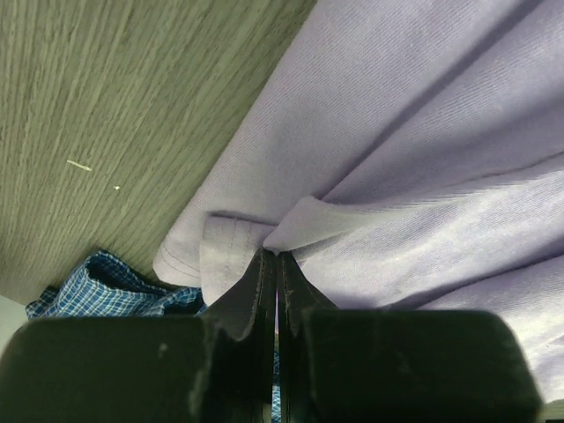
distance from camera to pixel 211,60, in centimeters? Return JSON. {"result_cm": 10.3}
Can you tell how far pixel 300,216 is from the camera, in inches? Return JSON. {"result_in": 5.5}
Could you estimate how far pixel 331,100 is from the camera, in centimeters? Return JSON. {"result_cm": 10.6}
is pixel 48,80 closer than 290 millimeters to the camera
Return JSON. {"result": true}
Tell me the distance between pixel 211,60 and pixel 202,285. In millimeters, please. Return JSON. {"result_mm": 118}
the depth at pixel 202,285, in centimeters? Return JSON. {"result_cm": 18.3}
